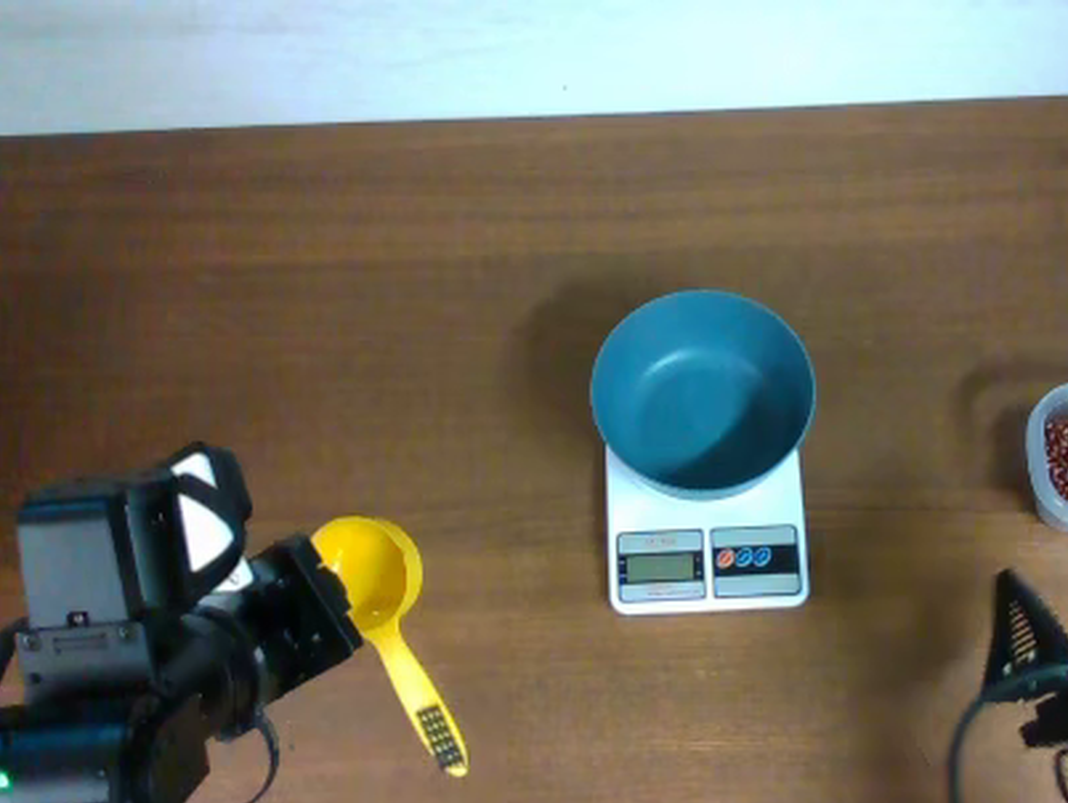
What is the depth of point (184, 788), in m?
0.46
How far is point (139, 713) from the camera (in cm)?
44.5
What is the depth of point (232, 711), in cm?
54.8
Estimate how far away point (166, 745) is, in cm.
44.9
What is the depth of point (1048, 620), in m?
0.70
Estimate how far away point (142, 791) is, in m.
0.43
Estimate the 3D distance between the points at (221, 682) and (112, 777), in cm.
11.2
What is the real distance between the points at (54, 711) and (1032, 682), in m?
0.50
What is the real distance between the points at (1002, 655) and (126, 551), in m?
0.49
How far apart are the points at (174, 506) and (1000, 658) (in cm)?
47.0
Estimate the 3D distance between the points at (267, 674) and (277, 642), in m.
0.02
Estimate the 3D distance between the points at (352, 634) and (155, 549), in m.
0.12
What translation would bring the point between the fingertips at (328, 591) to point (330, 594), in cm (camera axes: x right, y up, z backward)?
0.5, 0.0, 1.1
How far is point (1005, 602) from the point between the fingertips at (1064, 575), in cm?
5.6
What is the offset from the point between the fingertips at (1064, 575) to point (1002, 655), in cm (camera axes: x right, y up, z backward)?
-4.9, -4.5, 3.7
